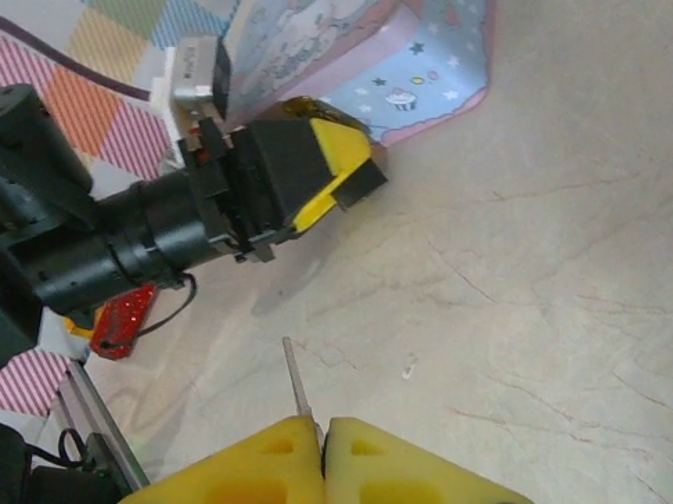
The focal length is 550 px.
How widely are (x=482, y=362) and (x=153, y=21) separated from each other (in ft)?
2.272

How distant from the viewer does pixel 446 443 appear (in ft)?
0.763

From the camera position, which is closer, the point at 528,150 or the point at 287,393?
the point at 528,150

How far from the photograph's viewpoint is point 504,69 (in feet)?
0.942

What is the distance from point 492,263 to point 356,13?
0.466 feet

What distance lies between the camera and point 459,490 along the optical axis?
0.223 ft

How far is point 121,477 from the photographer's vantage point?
449 mm

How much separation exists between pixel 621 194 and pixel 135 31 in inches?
27.29

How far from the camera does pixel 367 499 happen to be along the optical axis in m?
0.071

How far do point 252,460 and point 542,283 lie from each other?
17.9cm

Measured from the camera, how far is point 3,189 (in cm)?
24.4

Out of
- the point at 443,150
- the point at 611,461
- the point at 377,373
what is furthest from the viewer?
the point at 443,150

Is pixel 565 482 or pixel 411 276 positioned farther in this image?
pixel 411 276

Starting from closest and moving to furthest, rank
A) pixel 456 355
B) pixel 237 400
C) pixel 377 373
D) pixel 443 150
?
pixel 456 355 → pixel 377 373 → pixel 443 150 → pixel 237 400

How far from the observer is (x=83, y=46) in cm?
68.5

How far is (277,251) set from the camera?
1.307 feet

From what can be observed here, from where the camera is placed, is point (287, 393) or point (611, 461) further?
point (287, 393)

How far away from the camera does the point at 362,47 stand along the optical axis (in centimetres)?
26.1

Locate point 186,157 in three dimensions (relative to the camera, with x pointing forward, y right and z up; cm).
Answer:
(27.4, -7.7, 4.8)

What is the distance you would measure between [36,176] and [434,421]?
212 mm

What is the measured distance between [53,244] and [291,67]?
0.163 metres

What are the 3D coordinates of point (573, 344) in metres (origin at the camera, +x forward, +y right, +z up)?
(0.207, 0.088, -0.034)

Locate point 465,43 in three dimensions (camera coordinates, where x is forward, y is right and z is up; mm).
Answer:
(275, 65, 105)
